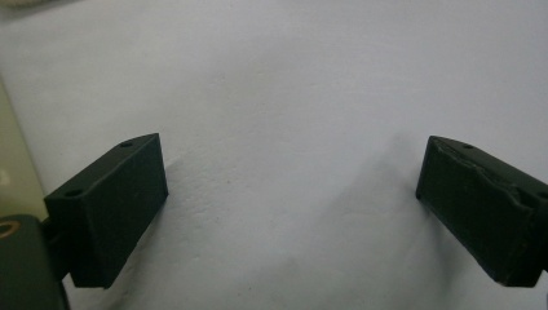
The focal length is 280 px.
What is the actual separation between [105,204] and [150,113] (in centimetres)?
5.8

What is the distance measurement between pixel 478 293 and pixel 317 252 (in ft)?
0.176

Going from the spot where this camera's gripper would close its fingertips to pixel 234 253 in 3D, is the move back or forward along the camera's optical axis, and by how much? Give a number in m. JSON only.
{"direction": "back", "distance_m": 0.019}

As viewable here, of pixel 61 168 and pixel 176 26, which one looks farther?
pixel 176 26

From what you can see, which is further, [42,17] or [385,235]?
[42,17]

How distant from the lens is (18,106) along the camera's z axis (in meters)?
0.111

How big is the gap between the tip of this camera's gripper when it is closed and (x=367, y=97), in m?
0.042

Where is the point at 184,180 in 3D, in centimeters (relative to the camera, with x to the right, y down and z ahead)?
(-3.3, 0.9, 10.2)

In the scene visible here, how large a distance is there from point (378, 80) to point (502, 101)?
5.6 cm

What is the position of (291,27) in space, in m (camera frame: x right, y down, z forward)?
(0.008, -0.062, 0.136)

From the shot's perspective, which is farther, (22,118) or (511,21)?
(511,21)

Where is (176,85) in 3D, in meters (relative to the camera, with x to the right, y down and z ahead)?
(-0.041, -0.029, 0.119)

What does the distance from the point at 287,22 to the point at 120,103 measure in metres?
0.085

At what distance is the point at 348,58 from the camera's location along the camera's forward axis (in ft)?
0.425

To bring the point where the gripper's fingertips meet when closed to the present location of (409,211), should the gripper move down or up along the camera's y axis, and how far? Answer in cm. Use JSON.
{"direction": "down", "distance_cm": 1.8}

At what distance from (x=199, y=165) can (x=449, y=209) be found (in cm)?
8.2

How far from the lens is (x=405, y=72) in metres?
0.128

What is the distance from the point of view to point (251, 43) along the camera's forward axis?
0.130m

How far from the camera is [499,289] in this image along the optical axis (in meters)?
0.091

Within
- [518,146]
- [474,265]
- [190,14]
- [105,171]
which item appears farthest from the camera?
[190,14]

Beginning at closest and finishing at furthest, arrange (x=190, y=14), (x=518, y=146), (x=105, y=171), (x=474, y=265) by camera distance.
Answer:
(x=105, y=171) → (x=474, y=265) → (x=518, y=146) → (x=190, y=14)

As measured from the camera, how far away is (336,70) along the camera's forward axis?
0.415ft

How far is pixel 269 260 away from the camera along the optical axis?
3.62 inches

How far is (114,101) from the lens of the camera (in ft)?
0.375

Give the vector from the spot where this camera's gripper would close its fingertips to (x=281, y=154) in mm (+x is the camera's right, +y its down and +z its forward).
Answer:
(-7, -2, -4)

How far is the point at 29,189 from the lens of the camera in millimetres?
88
